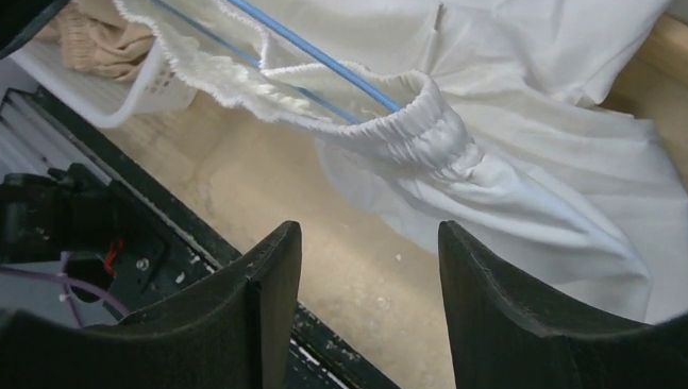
The surface at x=346, y=328 appears at a camera distance of 0.443 m.
The estimated depth of the surface at x=56, y=193 from the camera is 0.490 m.
Taking depth into account, the surface at x=325, y=108 and the surface at x=56, y=193 are 0.401 m apart.
The depth of the surface at x=195, y=319 is 0.073 m.
Of the two, the surface at x=370, y=244 and the surface at x=9, y=149, the farther is the surface at x=9, y=149.
Measured from the camera, the closer of the surface at x=325, y=108 and the surface at x=654, y=164 is the surface at x=325, y=108.
